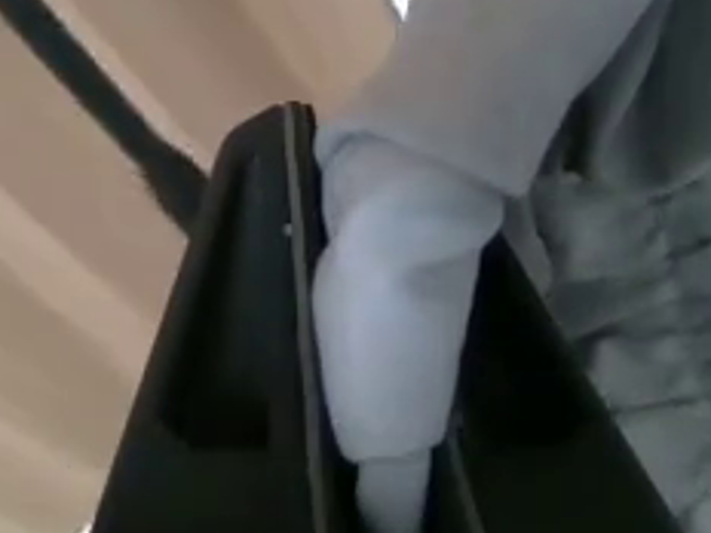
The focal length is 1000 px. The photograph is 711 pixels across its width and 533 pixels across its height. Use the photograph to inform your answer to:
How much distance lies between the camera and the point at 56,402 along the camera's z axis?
981 mm

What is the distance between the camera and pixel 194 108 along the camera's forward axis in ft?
2.396

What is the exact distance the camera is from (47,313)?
33.88 inches

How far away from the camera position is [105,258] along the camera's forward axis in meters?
0.834

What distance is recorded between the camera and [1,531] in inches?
45.89

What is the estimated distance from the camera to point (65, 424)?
1010 mm

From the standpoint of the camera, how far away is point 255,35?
69.6 cm
